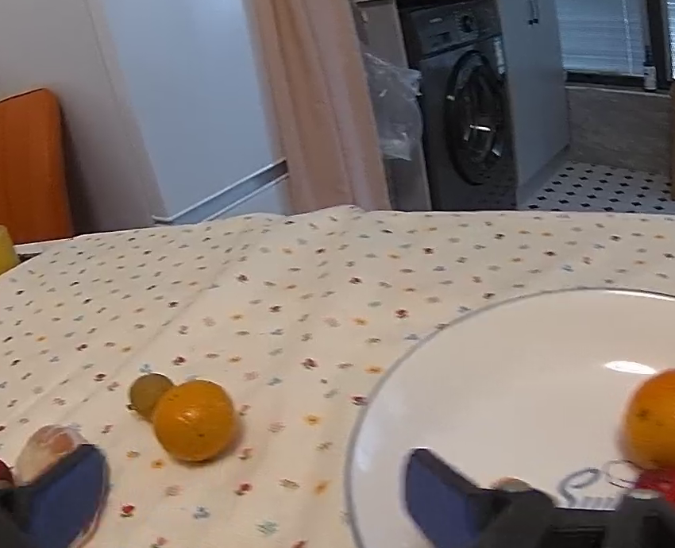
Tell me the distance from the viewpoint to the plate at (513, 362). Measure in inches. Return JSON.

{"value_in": 10.5}

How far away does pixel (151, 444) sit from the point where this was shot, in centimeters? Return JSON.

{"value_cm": 28.7}

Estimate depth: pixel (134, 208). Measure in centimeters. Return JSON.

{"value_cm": 108.4}

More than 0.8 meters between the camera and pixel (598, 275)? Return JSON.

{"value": false}

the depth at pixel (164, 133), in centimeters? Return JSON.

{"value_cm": 102.1}

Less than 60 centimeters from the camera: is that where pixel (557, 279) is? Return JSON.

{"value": true}

